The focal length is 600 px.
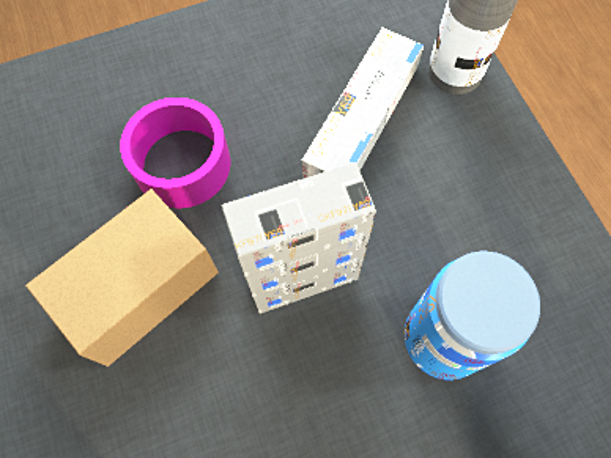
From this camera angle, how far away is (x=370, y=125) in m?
0.558

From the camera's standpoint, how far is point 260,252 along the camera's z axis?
38.4cm

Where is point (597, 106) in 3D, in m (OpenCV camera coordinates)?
(0.760, -0.318, 1.505)

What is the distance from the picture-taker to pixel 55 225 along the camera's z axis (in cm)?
56.8

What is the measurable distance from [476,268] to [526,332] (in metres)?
0.051

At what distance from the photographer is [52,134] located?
601 millimetres

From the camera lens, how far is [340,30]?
0.642 metres

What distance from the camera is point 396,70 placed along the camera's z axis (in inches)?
22.81

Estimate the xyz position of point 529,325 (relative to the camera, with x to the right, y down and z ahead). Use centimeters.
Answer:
(14.6, 6.2, 38.4)

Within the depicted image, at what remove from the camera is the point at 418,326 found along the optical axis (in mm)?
455

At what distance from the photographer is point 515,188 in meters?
0.576

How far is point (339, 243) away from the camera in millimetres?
423

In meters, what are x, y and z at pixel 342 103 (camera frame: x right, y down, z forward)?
(0.036, -0.121, 0.567)

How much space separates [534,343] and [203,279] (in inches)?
11.72
